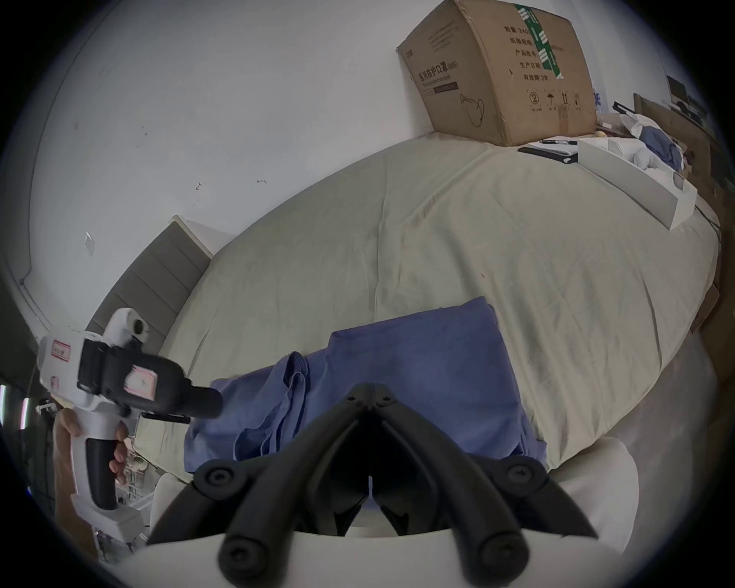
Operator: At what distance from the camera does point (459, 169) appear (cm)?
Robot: 43.7
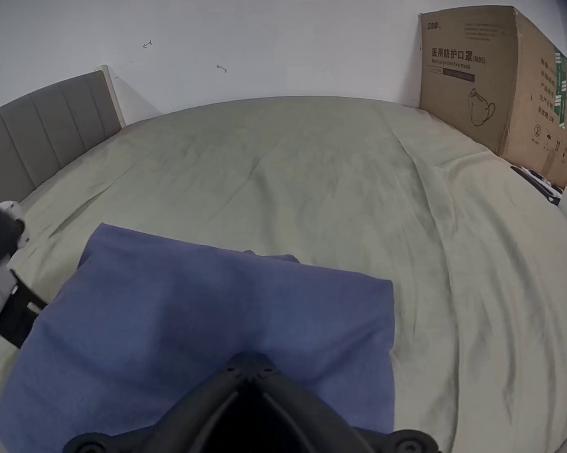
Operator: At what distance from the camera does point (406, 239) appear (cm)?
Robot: 19.6
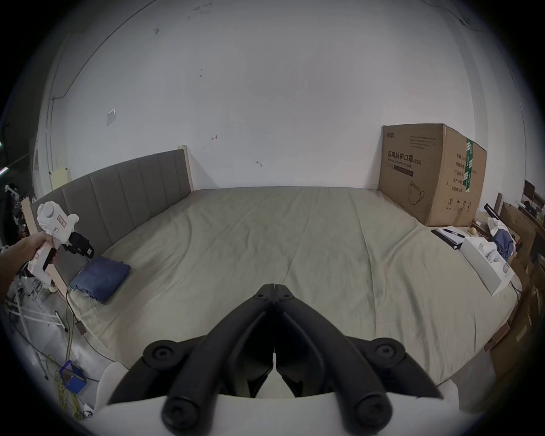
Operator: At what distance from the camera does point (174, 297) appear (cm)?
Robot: 31.6
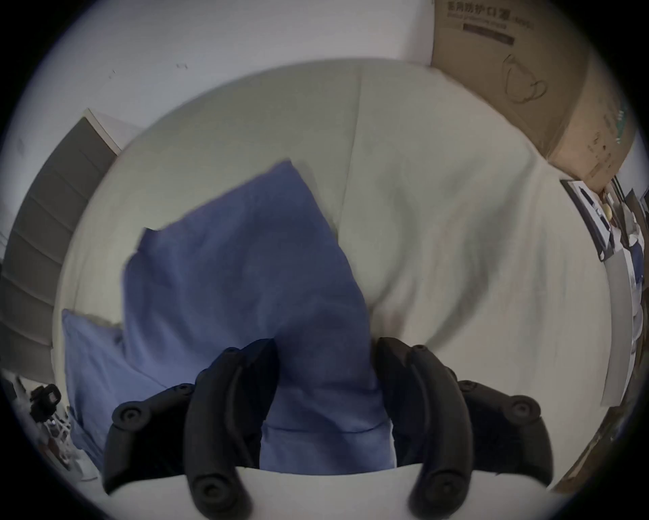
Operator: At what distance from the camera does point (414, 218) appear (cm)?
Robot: 12.4
